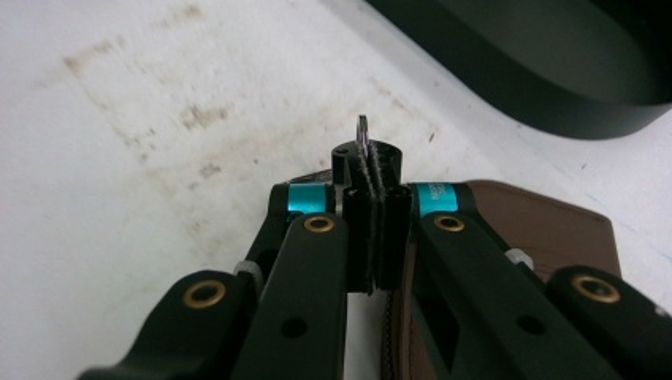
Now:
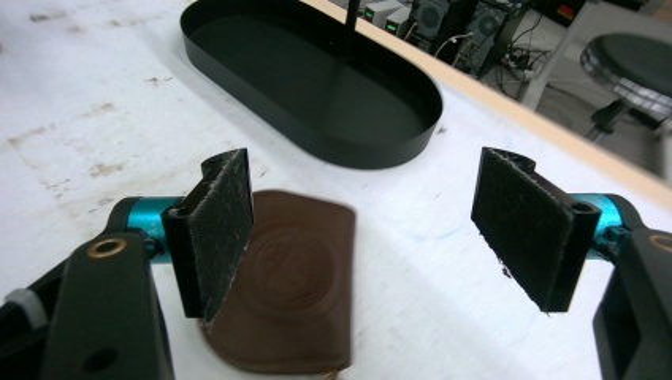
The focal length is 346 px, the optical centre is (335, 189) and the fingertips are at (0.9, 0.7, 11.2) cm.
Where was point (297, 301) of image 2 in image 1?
out of view
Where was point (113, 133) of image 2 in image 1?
[206, 57]
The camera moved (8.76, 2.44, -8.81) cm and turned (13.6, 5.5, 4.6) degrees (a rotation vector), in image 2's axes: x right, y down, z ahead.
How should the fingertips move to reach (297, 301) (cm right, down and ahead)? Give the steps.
Same point in image 1: out of view, so can't triangulate
Depth by eye ≈ 18.0 cm
Right of the camera = (x - centre x) · depth / focal length = (297 - 335) · 18.0 / 346 = -2.0 cm
Down from the camera = (y - centre y) · depth / focal length = (301 - 189) · 18.0 / 346 = 5.8 cm
Offset = (right, down, depth) - fingertips = (-2.0, 5.8, 18.0) - (0.9, 0.7, 11.2) = (-2.9, 5.1, 6.8) cm
Between the fingers? no
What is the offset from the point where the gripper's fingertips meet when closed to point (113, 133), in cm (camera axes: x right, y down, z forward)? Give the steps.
Same point in image 1: (206, 57)
Lens distortion: small
Without the rotation = (206, 57) rotated by (-13.6, -5.5, -4.6) degrees = (168, 153)
Shift in x = 168 - 113 = 55 px
Pixels from centre = 168 - 335 = -167 px
Depth = (focal length · move right - pixels from centre · move ahead) / shift = (346 · 8.76 - (-167) · (-8.81)) / 55 = (3030.96 - 1471.27) / 55 = 1559.69 / 55 = 28.4 cm
Right of the camera ≈ -18.4 cm
Down from the camera ≈ -4.6 cm
Offset = (right, down, depth) - fingertips = (-18.4, -4.6, 28.4) - (0.9, 0.7, 11.2) = (-19.3, -5.3, 17.2) cm
Between the fingers? no
